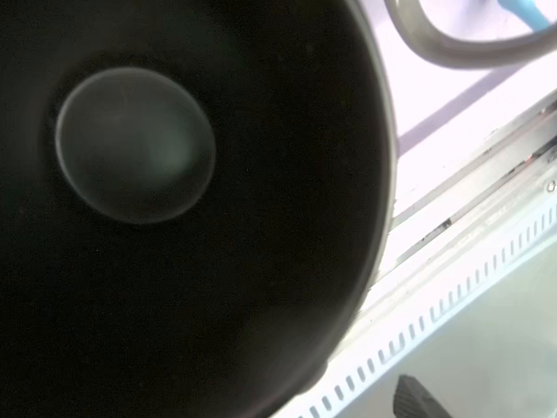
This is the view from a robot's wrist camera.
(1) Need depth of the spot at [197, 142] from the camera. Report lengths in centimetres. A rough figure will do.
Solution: 14cm
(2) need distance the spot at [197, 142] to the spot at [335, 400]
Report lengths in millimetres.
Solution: 203mm
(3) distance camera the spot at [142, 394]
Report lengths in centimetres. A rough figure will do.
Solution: 7cm
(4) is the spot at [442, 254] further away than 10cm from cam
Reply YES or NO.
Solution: YES
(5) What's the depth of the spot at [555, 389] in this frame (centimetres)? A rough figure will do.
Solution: 41cm
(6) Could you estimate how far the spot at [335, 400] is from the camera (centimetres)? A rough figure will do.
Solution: 23cm
